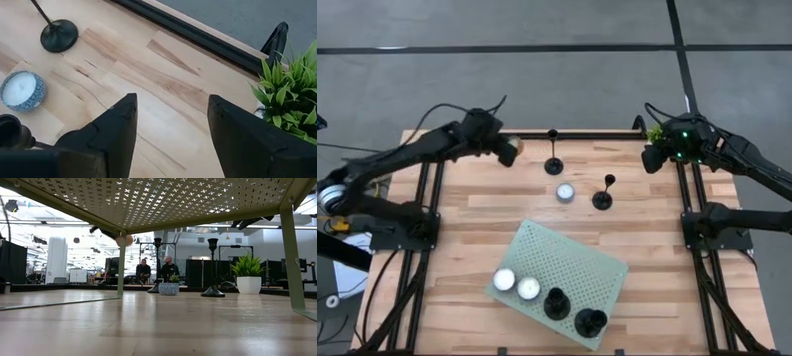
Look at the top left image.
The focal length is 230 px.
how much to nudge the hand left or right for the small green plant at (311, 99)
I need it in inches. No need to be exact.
5 in right
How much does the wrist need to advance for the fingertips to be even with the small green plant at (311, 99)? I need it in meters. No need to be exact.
0.09 m
